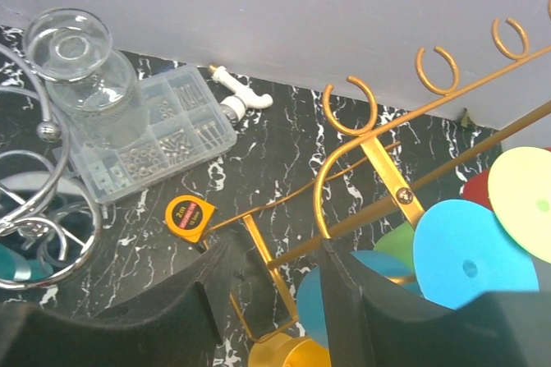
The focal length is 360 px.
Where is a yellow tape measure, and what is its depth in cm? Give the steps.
Location: (188, 211)
Edge pixels: (176, 235), (196, 197)
Apparent size = √((196 − 176)² + (235 − 197)²) = 43 px
Actual size ≈ 5.6 cm
Depth = focal length × actual size / apparent size = 360 × 5.6 / 43 = 46.9 cm
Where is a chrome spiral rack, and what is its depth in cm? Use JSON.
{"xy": [2, 227], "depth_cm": 22.7}
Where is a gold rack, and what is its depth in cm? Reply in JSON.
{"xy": [401, 200], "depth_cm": 19.0}
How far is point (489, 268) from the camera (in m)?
0.187
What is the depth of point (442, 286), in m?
0.174
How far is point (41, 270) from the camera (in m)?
0.415
